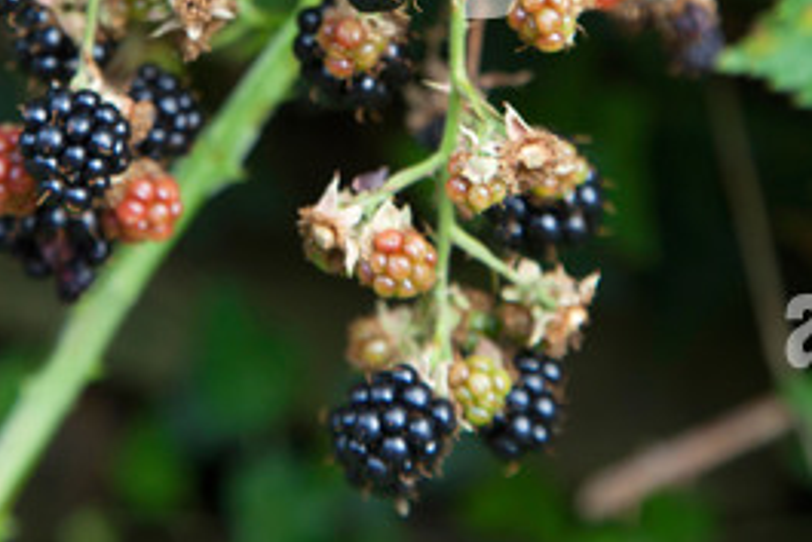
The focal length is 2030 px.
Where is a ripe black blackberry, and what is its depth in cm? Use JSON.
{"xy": [393, 433], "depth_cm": 30.9}
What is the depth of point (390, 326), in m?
0.33
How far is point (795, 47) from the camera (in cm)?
40.5
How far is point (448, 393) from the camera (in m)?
0.32
